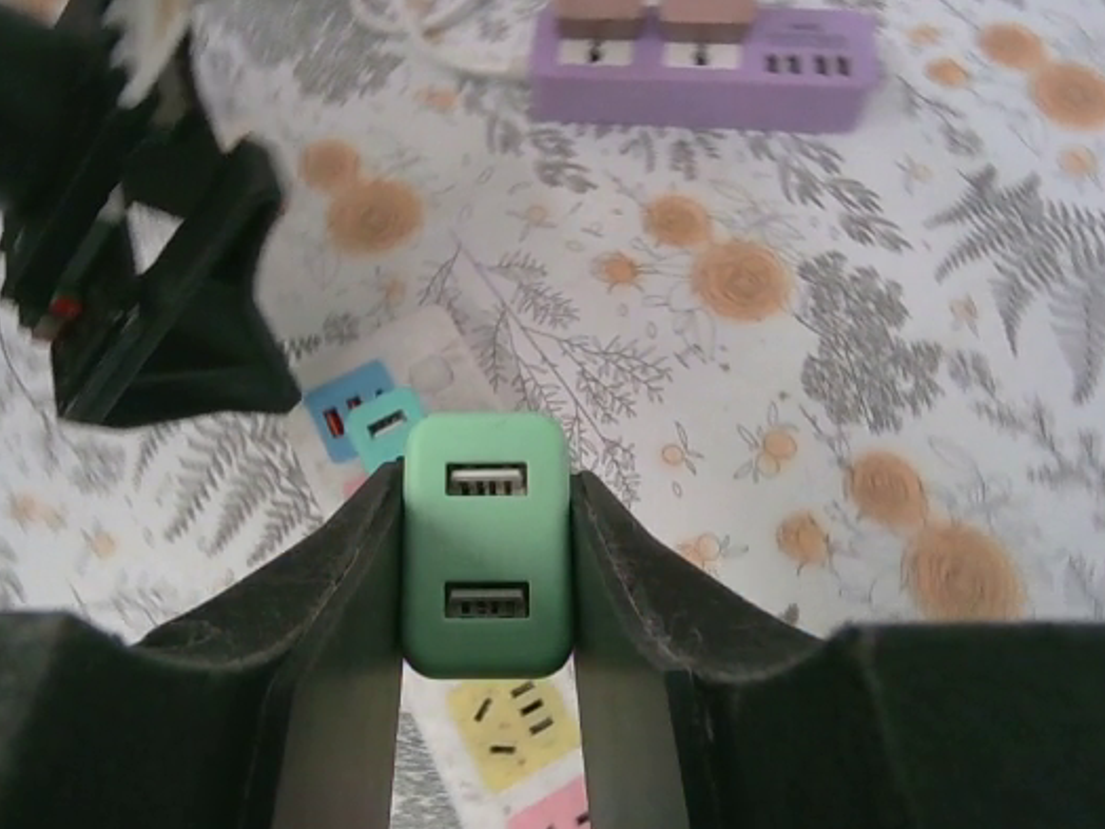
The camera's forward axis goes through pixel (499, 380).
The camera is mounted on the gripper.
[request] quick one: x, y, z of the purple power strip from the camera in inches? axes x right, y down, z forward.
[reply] (5.4, -5.4, 14.8)
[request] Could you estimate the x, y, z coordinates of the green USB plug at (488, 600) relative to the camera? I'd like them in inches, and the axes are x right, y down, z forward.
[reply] (-0.1, 1.3, 4.8)
